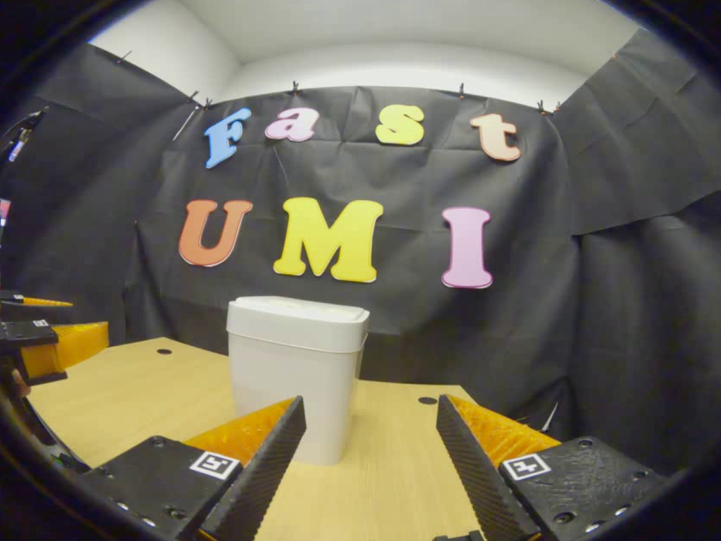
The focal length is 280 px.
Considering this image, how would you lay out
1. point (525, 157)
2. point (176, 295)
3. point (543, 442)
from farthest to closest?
point (176, 295), point (525, 157), point (543, 442)

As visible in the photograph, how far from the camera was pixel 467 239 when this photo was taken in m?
0.816

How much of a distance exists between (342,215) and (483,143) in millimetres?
623

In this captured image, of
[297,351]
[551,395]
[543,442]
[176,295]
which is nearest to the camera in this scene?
[543,442]

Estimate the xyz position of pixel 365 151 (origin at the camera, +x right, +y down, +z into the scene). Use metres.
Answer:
(0.012, -0.504, 0.933)

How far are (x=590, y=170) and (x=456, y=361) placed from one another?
35.99 inches

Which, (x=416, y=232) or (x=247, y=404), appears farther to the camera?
(x=416, y=232)

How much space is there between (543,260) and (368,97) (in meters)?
1.030

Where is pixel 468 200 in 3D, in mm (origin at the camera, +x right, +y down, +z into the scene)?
(360, -272, 846)

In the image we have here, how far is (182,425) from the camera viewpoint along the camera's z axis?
0.364 metres

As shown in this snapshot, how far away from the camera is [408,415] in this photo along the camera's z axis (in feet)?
1.893

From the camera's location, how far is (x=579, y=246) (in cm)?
73.8

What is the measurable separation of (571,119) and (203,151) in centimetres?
160.6

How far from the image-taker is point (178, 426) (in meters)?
0.355

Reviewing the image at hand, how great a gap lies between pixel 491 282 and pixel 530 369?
374 mm

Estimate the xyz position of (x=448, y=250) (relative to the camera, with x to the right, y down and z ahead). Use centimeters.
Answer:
(27.6, -7.4, 82.9)

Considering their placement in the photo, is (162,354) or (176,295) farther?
(176,295)

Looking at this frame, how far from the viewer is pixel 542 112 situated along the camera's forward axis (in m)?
0.831

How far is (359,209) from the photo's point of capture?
2.946ft

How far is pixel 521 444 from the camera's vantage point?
0.076 metres

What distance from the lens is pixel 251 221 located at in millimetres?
932

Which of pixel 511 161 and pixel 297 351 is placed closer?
pixel 297 351

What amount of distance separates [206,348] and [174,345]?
135mm
